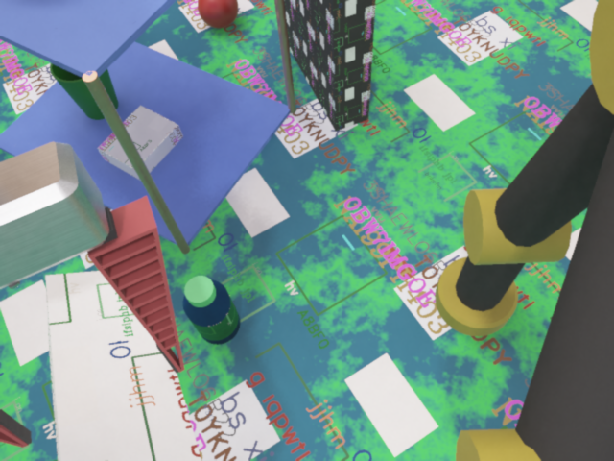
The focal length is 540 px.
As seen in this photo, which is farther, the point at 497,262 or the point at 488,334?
the point at 488,334

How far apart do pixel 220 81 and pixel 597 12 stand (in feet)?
2.15

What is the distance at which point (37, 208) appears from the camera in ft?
0.72

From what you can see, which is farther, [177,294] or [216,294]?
[177,294]

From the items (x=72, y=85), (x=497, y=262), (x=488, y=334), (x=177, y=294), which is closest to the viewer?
(x=497, y=262)

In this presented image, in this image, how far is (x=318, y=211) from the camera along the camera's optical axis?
719 mm

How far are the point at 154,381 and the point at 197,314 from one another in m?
0.23

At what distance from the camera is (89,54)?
0.45 meters

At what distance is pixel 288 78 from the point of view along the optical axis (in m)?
0.74

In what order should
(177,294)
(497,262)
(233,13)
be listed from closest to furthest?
(497,262), (177,294), (233,13)

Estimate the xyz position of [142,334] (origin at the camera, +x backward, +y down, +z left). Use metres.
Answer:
(-0.366, 0.070, 0.111)

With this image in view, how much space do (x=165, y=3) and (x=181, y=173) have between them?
30.6 cm

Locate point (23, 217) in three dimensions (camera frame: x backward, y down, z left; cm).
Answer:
(-21.8, -0.5, 11.4)

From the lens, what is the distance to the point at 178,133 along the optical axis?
30.37 inches

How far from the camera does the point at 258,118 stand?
2.606 ft

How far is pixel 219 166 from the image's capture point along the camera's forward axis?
75.6cm

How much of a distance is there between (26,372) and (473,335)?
1.704 feet

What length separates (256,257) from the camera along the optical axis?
27.20 inches

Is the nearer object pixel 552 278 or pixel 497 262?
pixel 497 262

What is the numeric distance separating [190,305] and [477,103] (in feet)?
1.66

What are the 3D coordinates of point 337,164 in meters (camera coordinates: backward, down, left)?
(-0.754, -0.091, -0.042)

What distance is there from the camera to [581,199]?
1.144 feet

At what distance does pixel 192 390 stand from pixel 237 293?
12.5 cm
